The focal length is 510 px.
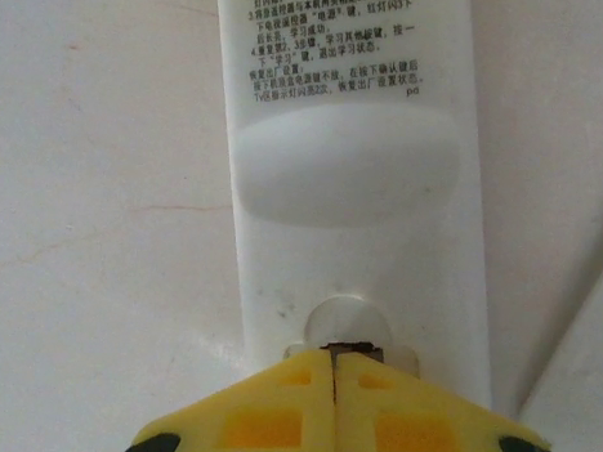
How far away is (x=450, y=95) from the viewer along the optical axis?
8.2 cm

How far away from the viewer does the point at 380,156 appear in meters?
0.086

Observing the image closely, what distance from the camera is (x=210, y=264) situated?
0.400 ft

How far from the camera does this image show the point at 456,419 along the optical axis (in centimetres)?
6.8

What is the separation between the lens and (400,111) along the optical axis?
0.083 metres

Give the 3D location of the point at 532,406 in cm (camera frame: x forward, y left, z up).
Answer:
(10.1, -4.7, -3.6)

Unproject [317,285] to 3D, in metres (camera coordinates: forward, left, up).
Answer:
(0.094, -0.003, -0.011)

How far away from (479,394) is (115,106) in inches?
4.09

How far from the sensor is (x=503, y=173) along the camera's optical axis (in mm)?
99

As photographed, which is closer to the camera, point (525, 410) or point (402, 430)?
point (402, 430)

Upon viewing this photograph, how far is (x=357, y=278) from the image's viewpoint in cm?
9.1

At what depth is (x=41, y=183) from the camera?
5.28 inches

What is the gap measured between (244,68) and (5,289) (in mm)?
97

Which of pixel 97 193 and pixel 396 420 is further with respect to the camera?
pixel 97 193

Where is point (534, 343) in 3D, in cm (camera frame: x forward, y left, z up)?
(10.1, -4.7, -2.4)

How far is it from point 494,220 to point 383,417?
0.049 m

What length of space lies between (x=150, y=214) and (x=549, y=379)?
0.096 m

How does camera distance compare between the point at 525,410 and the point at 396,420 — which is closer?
the point at 396,420

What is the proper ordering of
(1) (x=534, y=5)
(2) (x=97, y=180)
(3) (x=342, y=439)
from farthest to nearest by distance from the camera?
(2) (x=97, y=180) → (1) (x=534, y=5) → (3) (x=342, y=439)

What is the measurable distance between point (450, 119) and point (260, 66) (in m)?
0.035

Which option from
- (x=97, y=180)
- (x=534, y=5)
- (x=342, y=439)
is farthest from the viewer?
(x=97, y=180)

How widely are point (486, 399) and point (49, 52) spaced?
5.09 inches

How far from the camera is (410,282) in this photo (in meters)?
0.088
